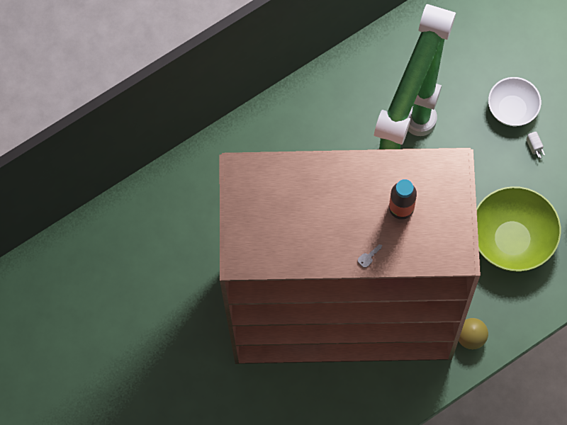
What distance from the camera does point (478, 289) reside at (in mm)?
3540

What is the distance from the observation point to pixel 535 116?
3621 mm

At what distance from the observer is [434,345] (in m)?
3.492

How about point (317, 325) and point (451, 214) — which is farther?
point (317, 325)

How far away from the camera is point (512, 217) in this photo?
3586 millimetres

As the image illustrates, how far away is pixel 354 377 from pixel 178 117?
67.2cm

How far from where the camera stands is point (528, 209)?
357.5cm

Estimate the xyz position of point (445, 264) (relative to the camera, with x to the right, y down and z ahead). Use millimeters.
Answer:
(288, 93, 2912)

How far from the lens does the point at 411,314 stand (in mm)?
3199

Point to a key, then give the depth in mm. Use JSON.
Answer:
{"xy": [368, 257], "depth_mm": 2915}

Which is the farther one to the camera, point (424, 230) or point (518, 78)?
point (518, 78)

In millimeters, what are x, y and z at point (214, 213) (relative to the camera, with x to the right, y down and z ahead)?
(-152, 2, 3607)

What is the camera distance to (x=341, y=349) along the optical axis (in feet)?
11.459

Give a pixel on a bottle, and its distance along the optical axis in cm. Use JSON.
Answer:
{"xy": [402, 199], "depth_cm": 286.0}

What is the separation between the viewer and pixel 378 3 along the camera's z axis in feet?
12.063

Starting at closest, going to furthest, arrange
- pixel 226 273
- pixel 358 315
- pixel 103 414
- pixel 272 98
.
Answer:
pixel 226 273, pixel 358 315, pixel 103 414, pixel 272 98

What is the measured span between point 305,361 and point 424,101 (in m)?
0.610

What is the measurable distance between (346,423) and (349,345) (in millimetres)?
167

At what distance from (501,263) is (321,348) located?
431 mm
